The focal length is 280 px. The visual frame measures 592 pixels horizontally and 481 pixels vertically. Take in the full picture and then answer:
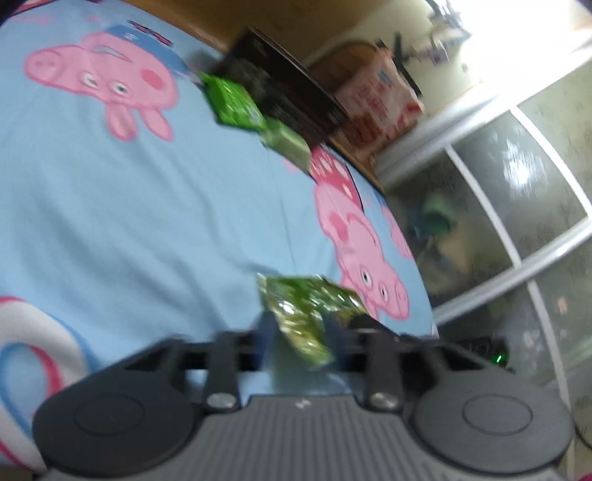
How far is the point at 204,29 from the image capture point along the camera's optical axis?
35.2 cm

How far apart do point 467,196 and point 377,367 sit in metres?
0.755

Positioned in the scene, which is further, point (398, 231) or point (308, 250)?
point (398, 231)

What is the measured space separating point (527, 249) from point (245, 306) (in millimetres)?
695

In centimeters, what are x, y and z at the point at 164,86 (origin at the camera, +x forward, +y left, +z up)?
(20.3, 13.2, 16.0)

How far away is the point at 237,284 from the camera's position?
0.171 m

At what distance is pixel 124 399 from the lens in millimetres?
51

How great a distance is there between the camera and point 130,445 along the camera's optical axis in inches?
1.50

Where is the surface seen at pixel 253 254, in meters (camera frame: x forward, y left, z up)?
(0.197, 0.035, 0.000)

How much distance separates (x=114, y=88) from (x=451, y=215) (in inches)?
30.82

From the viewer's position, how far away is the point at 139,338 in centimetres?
10.7

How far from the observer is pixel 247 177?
23.6 centimetres

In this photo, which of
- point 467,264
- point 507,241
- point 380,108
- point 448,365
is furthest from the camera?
point 467,264

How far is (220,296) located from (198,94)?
0.721 feet

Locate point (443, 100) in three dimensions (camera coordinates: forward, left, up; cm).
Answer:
(64.7, -41.9, 45.5)

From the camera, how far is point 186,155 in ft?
0.613

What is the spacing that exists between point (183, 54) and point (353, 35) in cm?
37.5

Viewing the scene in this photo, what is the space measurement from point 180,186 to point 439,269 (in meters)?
0.705

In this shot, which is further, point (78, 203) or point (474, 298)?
point (474, 298)

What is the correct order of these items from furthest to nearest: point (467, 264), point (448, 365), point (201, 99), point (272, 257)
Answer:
point (467, 264), point (201, 99), point (272, 257), point (448, 365)

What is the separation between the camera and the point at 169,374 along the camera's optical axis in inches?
2.66

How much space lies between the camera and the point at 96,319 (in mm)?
93

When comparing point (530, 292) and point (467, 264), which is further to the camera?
point (467, 264)
